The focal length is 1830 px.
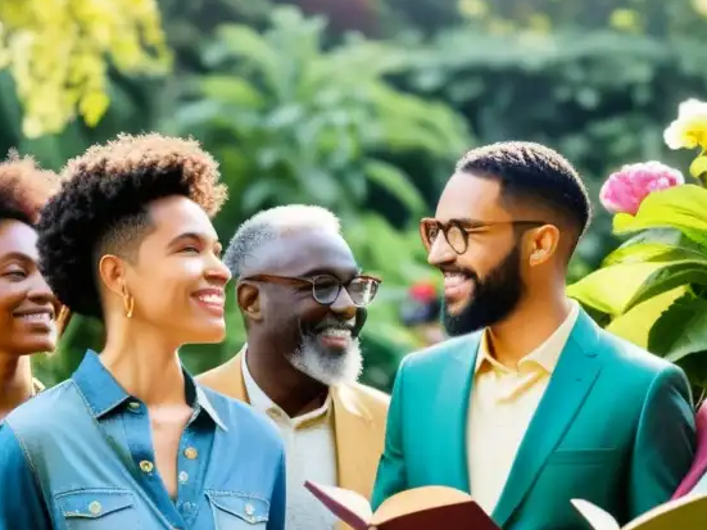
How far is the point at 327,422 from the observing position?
4.37 meters

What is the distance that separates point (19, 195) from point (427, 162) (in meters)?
10.3

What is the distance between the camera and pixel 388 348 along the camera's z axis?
11439 mm

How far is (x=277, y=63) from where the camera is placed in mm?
13875

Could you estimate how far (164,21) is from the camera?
52.4 feet

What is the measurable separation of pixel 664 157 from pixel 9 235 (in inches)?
417

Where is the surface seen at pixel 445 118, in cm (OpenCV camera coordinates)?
(72, -113, 1423)

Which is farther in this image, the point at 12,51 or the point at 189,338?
the point at 12,51

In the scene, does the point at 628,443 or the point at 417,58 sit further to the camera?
the point at 417,58

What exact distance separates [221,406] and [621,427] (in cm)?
80

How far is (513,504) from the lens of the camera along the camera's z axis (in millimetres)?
3564

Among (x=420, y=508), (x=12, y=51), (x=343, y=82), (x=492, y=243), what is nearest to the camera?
(x=420, y=508)

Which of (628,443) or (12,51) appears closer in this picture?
(628,443)

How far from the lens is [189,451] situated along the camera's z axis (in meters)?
3.49

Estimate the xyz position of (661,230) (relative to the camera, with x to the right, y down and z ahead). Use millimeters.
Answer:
(740, -83, 4382)

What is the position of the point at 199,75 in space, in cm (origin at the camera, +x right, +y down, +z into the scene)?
(-133, -163, 1585)

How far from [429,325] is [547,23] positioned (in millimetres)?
8734

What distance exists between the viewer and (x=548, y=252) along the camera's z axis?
3.75m

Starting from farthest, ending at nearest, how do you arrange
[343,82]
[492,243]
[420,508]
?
[343,82], [492,243], [420,508]

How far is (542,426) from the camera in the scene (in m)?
3.59

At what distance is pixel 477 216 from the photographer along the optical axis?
12.2ft

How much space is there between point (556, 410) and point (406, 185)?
1016 centimetres

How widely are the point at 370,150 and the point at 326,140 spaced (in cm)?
103
